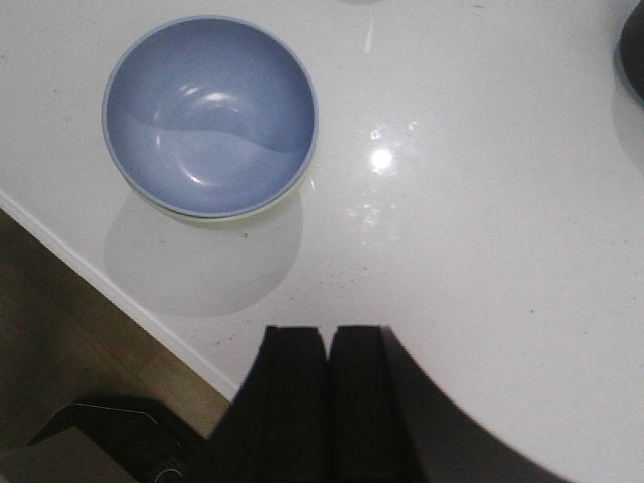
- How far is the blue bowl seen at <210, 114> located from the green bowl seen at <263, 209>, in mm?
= 106
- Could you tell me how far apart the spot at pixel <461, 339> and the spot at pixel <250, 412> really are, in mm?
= 280
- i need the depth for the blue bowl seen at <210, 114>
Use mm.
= 373
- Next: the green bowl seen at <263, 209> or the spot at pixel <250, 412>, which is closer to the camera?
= spot at pixel <250, 412>
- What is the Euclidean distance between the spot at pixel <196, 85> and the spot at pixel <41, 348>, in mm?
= 956
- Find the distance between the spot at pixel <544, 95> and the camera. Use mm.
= 422
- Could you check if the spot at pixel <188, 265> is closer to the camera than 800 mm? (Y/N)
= Y
